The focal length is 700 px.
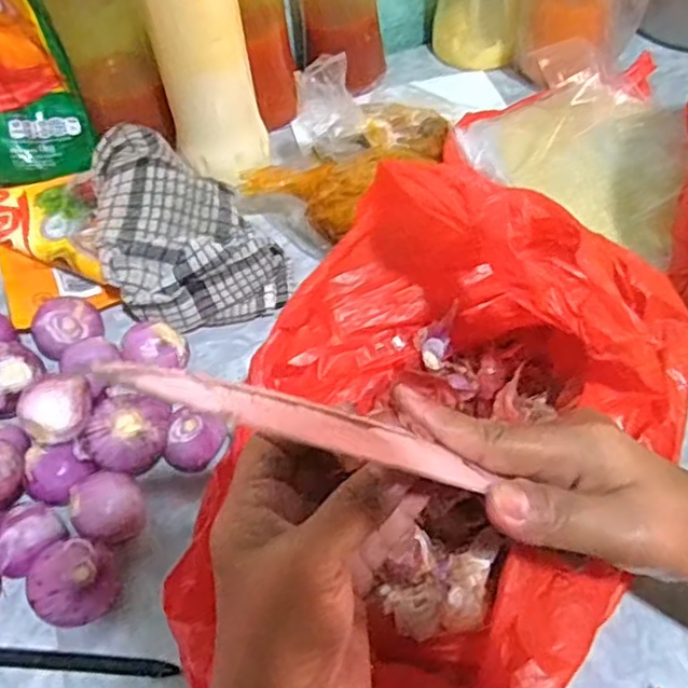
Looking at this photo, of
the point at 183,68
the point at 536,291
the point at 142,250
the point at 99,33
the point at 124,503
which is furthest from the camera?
the point at 99,33

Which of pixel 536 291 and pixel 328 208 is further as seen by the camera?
pixel 328 208

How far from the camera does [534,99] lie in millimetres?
584

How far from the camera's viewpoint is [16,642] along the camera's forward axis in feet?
1.229

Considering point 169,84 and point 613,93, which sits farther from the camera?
point 613,93

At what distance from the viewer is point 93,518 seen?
382 millimetres

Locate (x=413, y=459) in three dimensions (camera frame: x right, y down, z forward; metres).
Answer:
(0.025, 0.040, 0.246)

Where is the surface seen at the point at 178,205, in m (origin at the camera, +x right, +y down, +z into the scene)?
(-0.114, -0.097, 0.497)

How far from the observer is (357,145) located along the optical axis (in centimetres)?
53.2

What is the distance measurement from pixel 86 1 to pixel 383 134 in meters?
0.265

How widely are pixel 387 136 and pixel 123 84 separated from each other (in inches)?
9.04

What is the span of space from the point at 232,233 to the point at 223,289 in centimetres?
5.2

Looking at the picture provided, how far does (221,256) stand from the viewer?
48.3cm

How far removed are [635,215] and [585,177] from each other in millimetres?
49

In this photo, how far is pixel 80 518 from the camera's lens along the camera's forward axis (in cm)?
38.0

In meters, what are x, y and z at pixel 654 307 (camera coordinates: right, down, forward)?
(0.179, -0.021, 0.390)

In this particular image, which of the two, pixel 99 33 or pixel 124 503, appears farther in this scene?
pixel 99 33

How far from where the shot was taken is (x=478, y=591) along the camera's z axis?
0.343 m

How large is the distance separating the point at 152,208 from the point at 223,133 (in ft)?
0.352

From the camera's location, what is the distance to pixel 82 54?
22.83 inches

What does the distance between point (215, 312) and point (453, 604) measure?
24.8 cm

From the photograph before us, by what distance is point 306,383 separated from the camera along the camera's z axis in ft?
1.338

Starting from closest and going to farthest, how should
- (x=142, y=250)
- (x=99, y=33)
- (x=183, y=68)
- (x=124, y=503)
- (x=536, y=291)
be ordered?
1. (x=536, y=291)
2. (x=124, y=503)
3. (x=142, y=250)
4. (x=183, y=68)
5. (x=99, y=33)
